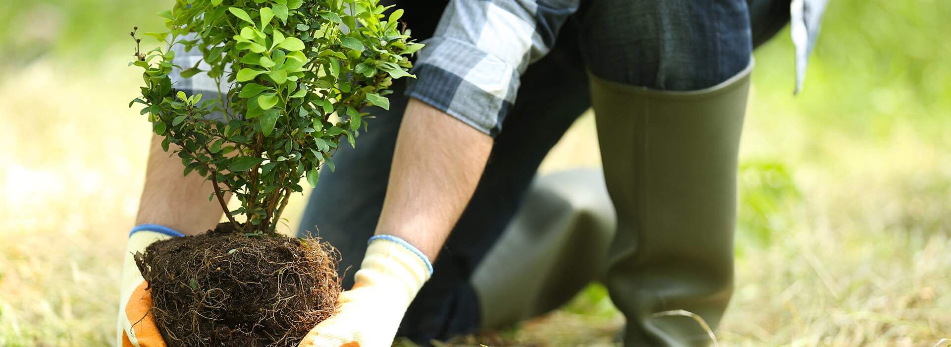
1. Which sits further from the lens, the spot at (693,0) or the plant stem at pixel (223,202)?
spot at (693,0)
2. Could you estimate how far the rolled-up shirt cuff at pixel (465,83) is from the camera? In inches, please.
39.2
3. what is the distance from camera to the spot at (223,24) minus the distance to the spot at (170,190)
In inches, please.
-9.1
